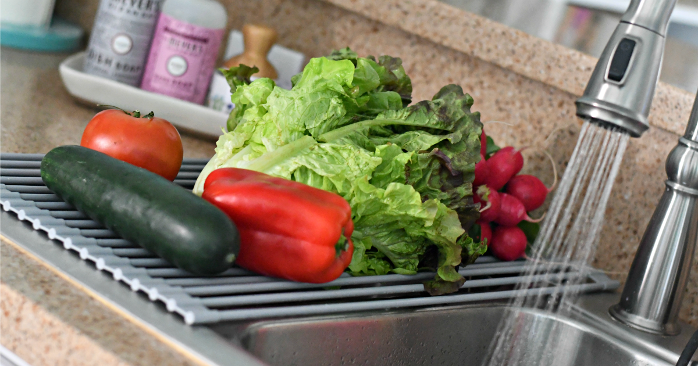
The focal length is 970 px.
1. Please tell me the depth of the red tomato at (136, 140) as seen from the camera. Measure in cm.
83.5 cm
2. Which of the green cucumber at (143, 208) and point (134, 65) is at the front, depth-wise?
the green cucumber at (143, 208)
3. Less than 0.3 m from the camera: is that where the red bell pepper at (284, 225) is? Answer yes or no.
no
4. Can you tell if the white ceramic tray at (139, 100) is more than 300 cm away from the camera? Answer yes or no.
no
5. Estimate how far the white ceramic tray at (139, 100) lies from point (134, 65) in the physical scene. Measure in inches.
2.9 in
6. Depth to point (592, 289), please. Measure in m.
0.956 m
